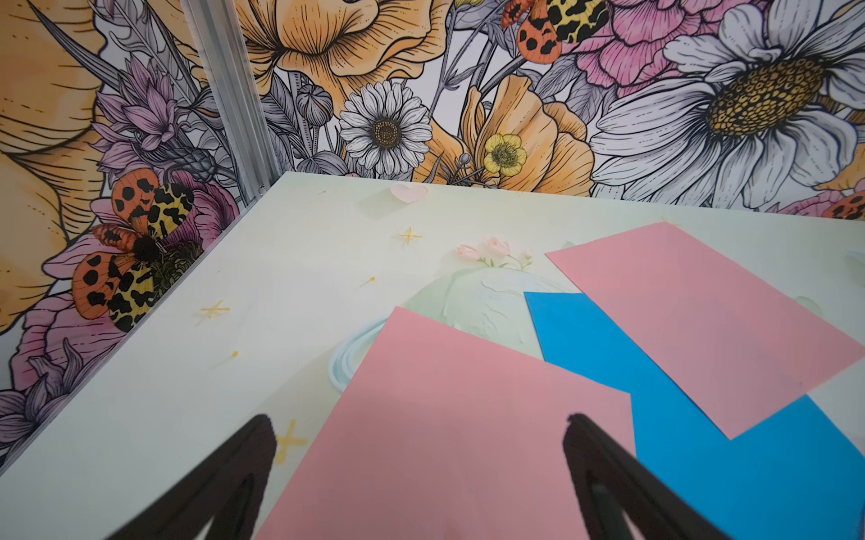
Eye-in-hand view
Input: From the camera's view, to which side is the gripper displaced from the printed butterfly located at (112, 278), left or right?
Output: right
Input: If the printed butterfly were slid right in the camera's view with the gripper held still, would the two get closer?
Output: yes
